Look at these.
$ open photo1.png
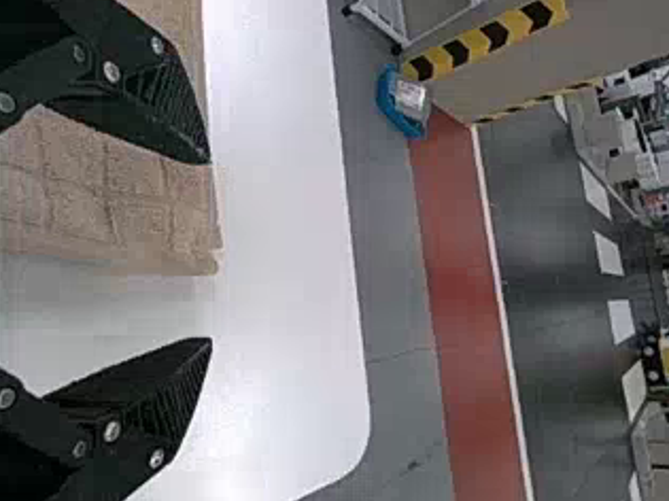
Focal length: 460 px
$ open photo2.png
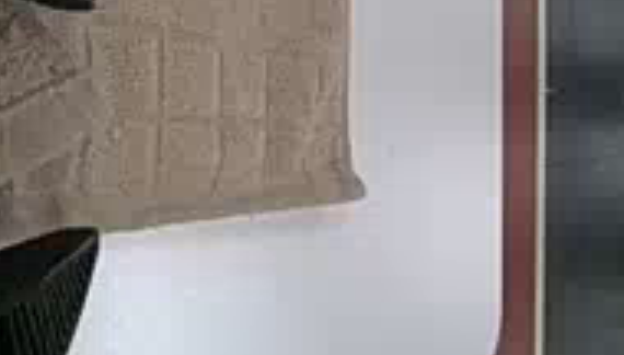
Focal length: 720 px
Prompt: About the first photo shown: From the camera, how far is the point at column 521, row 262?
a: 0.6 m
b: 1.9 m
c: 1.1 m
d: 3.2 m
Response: d

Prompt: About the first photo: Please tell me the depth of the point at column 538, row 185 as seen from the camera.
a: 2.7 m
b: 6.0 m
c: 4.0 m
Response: c

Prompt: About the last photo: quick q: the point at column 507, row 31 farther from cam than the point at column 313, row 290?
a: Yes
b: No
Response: a

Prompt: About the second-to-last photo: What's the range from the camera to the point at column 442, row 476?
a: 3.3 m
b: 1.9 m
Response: b

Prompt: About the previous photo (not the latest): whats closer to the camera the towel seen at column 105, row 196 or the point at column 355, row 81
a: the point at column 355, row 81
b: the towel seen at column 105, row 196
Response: b

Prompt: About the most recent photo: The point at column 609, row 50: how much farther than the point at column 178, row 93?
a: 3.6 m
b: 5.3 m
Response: a

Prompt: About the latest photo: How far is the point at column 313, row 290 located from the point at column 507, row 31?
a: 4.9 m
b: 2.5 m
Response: b

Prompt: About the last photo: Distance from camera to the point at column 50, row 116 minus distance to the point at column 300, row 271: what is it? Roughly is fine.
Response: -0.1 m

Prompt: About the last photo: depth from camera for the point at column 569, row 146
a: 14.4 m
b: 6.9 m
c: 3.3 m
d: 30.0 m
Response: c

